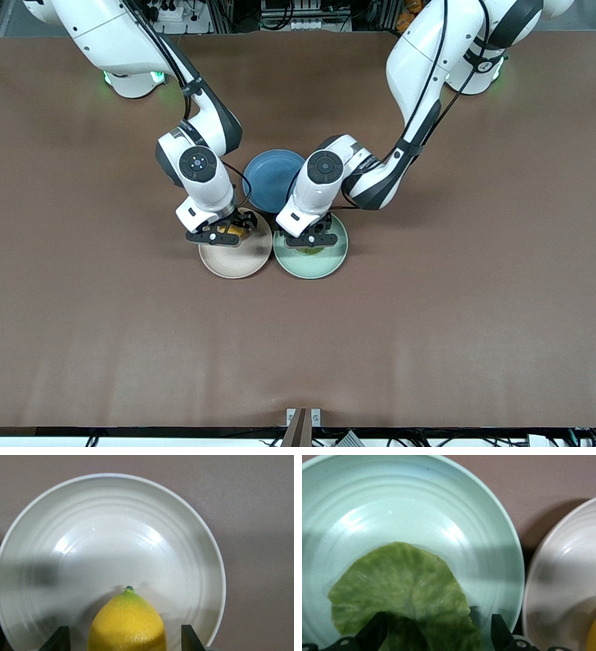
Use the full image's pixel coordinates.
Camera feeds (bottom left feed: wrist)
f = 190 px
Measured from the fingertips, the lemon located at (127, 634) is 4.1 centimetres away.
